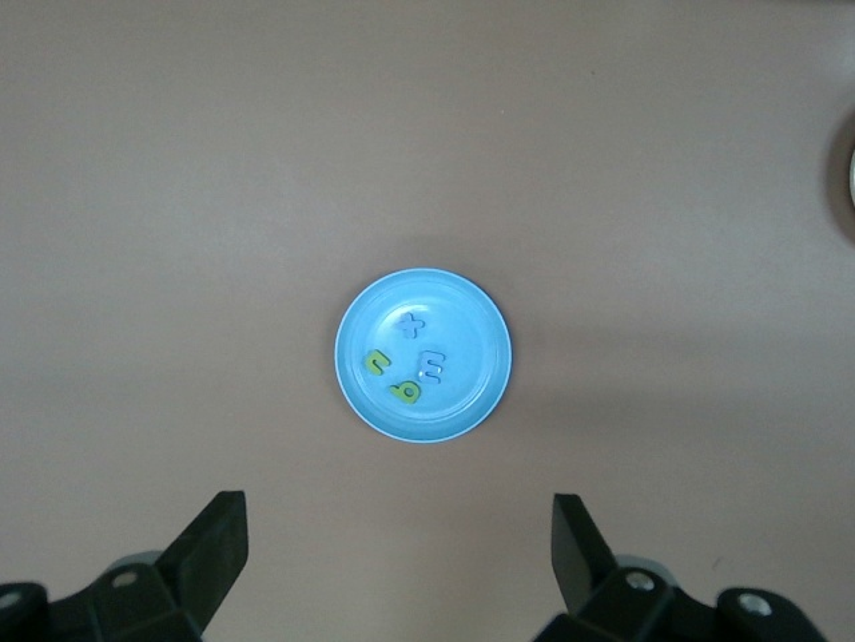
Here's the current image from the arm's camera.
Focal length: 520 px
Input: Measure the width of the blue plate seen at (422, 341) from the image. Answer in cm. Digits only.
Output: 19.8
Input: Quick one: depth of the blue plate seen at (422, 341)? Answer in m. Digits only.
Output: 0.604
